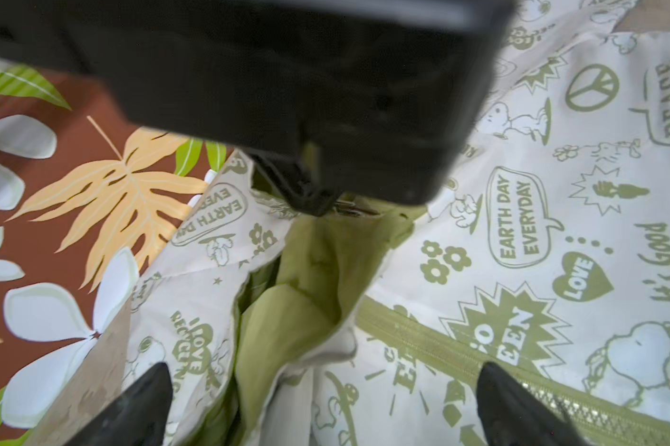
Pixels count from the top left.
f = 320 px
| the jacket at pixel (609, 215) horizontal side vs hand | right |
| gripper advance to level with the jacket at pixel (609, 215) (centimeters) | 10.6 |
